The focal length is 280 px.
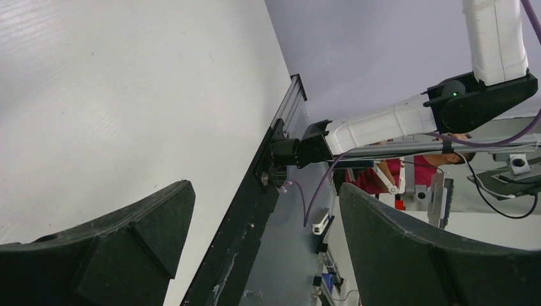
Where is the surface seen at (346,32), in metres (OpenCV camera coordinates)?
(0.190, -0.323, 0.721)

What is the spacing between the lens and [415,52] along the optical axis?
0.72 metres

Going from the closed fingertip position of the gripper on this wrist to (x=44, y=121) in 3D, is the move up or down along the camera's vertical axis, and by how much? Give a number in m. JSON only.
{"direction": "up", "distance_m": 0.048}

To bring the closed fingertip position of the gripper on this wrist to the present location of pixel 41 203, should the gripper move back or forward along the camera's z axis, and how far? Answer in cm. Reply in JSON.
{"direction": "forward", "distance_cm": 9.2}

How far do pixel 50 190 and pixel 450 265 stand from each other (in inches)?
12.09

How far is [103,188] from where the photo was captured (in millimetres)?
291

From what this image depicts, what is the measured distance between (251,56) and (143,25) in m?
0.28

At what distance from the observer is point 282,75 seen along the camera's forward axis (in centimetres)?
74.2

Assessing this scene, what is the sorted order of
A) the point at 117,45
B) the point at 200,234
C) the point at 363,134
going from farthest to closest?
1. the point at 363,134
2. the point at 200,234
3. the point at 117,45

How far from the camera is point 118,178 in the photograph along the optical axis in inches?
12.12

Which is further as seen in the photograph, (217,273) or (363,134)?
(363,134)

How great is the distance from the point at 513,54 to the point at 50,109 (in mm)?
564

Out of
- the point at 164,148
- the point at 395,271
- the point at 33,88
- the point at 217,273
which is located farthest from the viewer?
the point at 217,273

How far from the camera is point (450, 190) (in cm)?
70.5

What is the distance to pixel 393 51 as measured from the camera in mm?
732

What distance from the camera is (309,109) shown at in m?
0.92

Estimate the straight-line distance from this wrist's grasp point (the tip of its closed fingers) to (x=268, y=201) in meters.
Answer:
0.48

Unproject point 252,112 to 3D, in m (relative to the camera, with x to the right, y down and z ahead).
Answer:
(-0.045, -0.093, 0.588)

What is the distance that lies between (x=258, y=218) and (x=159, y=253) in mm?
480

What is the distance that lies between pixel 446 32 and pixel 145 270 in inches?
32.13

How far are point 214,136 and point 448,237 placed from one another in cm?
42.2

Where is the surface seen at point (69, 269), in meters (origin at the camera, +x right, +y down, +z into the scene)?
(-0.045, 0.025, 0.060)

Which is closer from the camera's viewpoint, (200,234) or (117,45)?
(117,45)

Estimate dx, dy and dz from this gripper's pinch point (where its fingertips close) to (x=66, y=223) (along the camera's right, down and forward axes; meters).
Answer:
(-0.191, 0.047, 0.108)

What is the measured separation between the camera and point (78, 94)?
273 millimetres

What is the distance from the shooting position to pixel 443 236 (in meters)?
0.08
